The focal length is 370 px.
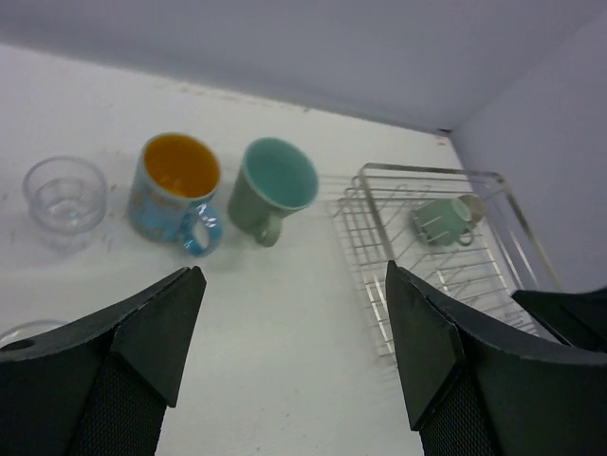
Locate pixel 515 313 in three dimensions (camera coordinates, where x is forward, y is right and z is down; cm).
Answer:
(77.0, 43.3, 17.2)

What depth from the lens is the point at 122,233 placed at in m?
0.438

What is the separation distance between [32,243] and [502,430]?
1.503ft

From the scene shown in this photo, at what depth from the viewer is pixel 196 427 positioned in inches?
15.39

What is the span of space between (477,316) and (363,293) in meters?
0.498

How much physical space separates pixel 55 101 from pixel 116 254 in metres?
0.221

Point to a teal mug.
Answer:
[269, 189]

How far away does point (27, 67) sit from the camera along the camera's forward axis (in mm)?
467

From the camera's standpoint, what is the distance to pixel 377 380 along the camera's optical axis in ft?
1.742

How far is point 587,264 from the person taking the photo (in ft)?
2.492

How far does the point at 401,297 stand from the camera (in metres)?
0.131

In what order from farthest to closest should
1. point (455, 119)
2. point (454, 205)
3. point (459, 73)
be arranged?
point (455, 119)
point (459, 73)
point (454, 205)

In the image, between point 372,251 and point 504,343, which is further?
point 372,251

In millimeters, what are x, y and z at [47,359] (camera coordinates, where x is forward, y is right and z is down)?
(66, -47, 23)

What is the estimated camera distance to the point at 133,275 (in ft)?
1.392

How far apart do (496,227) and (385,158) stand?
0.363 metres

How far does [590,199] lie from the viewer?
2.477 ft

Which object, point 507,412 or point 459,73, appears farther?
point 459,73
